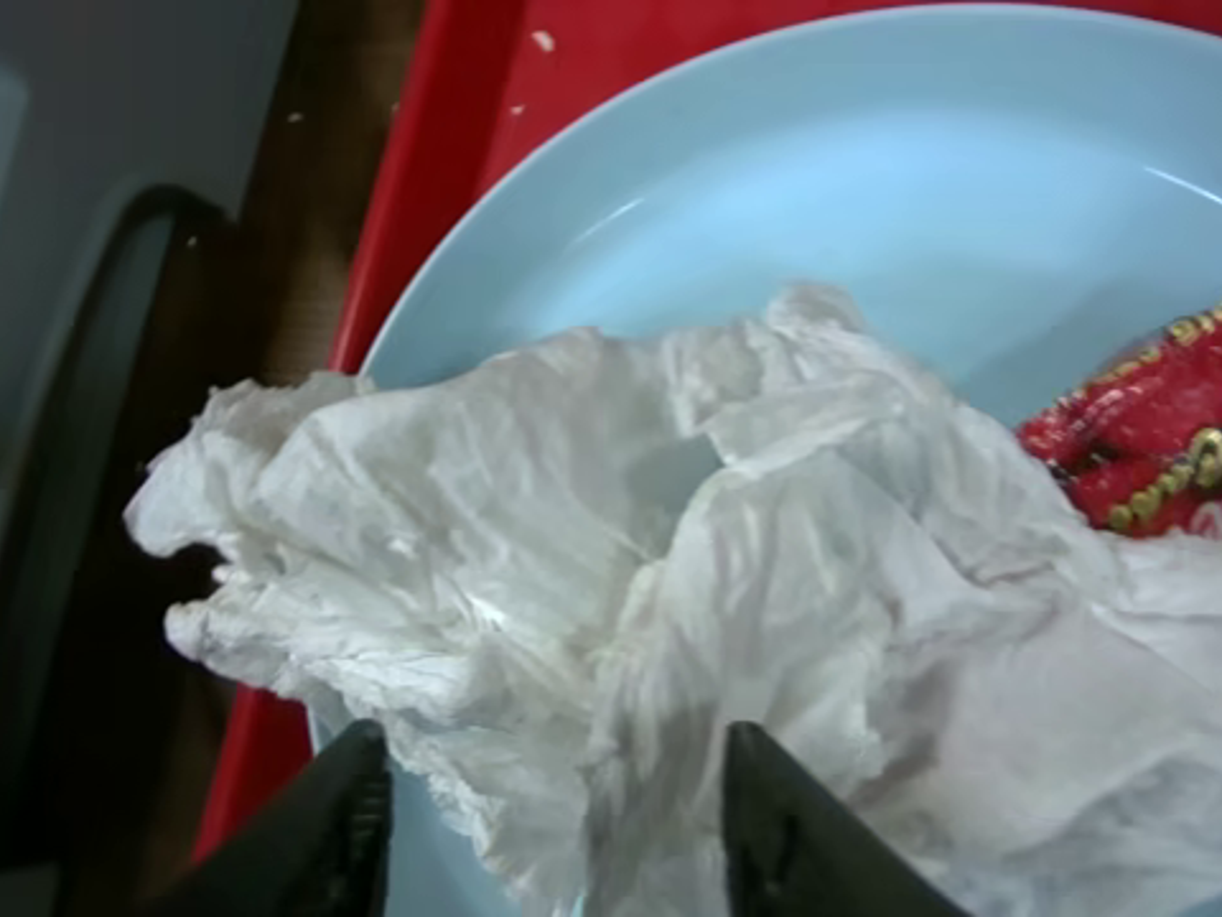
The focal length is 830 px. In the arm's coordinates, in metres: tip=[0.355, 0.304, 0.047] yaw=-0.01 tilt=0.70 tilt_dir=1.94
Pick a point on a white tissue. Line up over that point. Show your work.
White tissue: at (589, 551)
Where the gripper would land: (567, 753)
Gap right in the image ≈ 0.003 m
Gap up in the image ≈ 0.024 m
Image right, in the arm's axes = (cos(yaw), sin(yaw)) = (cos(-0.01), sin(-0.01)) = (1.000, -0.010)
Image up, in the arm's axes = (-sin(yaw), cos(yaw)) = (0.010, 1.000)
Move = gap right × image right + gap up × image up = 0.003 × (1.000, -0.010) + 0.024 × (0.010, 1.000) = (0.003, 0.024) m
Goal = tip + move = (0.355, 0.304) + (0.003, 0.024) = (0.358, 0.328) m
Length of the move = √(0.003² + 0.024²) = 0.024 m
Lined up before the move (within 0.02 m)? 0.024 ≥ 0.02, so no
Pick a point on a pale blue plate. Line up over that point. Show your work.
Pale blue plate: at (1039, 169)
Where the gripper would land: (567, 753)
Gap right in the image ≈ 0.069 m
Gap up in the image ≈ 0.089 m
Image right, in the arm's axes = (cos(yaw), sin(yaw)) = (cos(-0.01), sin(-0.01)) = (1.000, -0.010)
Image up, in the arm's axes = (-sin(yaw), cos(yaw)) = (0.010, 1.000)
Move = gap right × image right + gap up × image up = 0.069 × (1.000, -0.010) + 0.089 × (0.010, 1.000) = (0.070, 0.088) m
Goal = tip + move = (0.355, 0.304) + (0.070, 0.088) = (0.425, 0.392) m
Length of the move = √(0.070² + 0.088²) = 0.112 m
Lined up before the move (within 0.02 m)? 0.112 ≥ 0.02, so no
